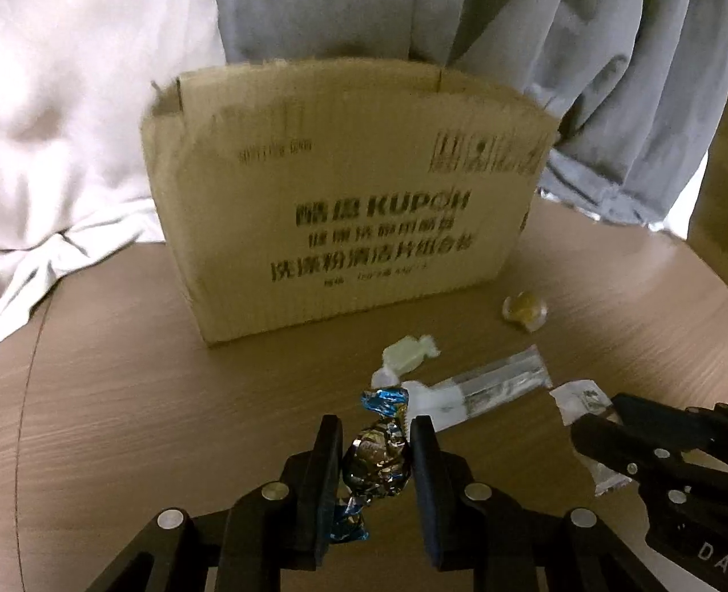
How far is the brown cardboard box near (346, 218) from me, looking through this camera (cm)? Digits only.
17.9
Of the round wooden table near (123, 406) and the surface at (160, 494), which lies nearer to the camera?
surface at (160, 494)
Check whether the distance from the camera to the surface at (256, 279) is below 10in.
yes
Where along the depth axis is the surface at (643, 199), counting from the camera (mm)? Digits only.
425
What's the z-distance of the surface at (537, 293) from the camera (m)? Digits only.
0.278
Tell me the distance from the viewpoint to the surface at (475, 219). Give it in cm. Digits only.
21.3
